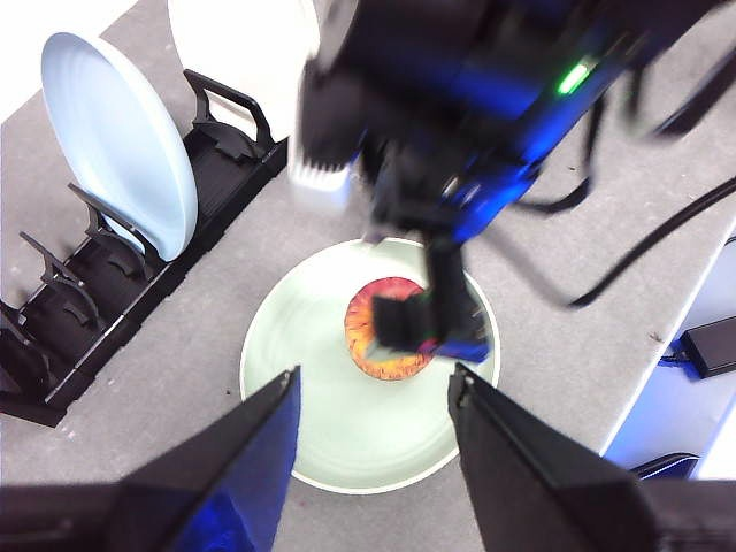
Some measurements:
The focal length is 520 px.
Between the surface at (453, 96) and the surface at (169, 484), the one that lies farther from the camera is the surface at (453, 96).
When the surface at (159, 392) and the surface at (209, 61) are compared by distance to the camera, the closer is the surface at (159, 392).
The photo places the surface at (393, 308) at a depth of 23.7 cm.
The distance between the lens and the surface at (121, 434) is 43.3 cm.
